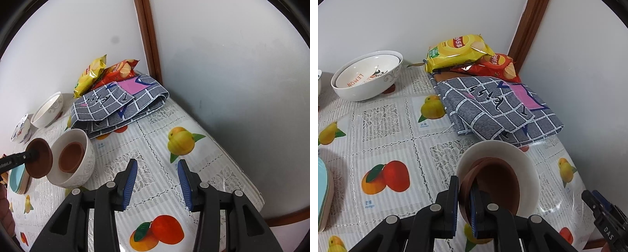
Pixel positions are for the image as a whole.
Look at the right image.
### depth from camera for pixel (484, 74)
Use centimetres.
38.4

### Ranking the large white bowl at (368, 76) and the dark brown bowl at (497, 187) by distance from the camera, which comes out farther?
large white bowl

### Which is farther from the spot the photo was taken from, pixel (461, 204) or the folded grey checked cloth at (497, 106)?
folded grey checked cloth at (497, 106)

### How far is pixel (565, 174) from where the picture was taken (centimetres)?
27.0

